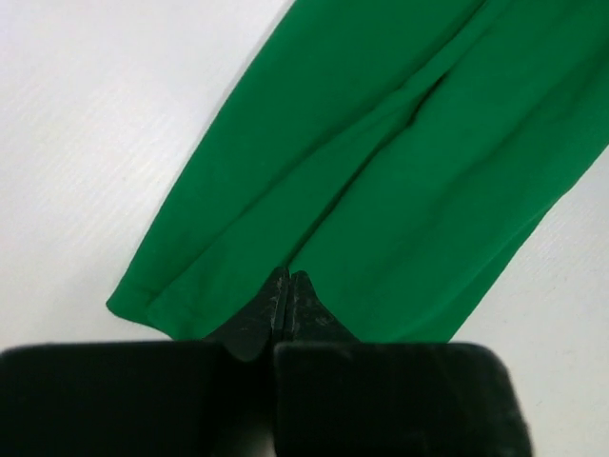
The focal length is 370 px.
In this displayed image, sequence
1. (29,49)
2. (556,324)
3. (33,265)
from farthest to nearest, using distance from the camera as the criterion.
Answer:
(556,324) → (33,265) → (29,49)

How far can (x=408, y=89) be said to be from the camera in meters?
0.206

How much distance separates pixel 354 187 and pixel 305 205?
31 millimetres

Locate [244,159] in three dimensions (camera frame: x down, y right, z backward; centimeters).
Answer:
(-4.1, -3.5, -20.5)

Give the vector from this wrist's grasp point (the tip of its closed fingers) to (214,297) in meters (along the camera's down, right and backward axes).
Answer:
(0.020, -0.047, -0.063)

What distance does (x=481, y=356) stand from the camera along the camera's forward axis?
0.110 feet

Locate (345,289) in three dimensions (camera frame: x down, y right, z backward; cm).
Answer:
(3.4, 2.4, -22.7)

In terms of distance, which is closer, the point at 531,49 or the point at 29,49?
the point at 29,49

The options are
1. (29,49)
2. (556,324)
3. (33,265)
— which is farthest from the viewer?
(556,324)

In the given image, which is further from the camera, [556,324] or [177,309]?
[556,324]

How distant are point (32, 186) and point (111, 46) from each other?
8.7 cm

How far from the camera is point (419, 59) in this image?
20.5cm

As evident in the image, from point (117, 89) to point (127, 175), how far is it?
1.80 inches

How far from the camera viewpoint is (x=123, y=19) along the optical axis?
19.3 centimetres

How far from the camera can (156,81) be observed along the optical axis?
20.0 cm

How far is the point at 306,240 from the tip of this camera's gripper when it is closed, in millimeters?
72

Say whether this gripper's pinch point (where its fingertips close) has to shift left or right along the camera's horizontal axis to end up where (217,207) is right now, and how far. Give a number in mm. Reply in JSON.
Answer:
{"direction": "left", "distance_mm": 44}

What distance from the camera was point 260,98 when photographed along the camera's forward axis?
19.8 centimetres

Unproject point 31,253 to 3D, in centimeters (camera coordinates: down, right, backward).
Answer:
(1.1, -15.6, -20.9)

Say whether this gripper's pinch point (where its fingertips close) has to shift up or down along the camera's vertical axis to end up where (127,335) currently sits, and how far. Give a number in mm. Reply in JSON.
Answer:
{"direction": "down", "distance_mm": 46}

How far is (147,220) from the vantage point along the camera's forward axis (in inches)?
8.39

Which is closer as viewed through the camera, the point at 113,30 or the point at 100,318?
the point at 113,30

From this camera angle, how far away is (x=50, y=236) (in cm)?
20.9

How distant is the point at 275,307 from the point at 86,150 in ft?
0.544

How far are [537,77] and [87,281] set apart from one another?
29.0 cm

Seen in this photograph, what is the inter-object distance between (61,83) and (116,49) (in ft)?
0.113

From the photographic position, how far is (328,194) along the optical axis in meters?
0.212
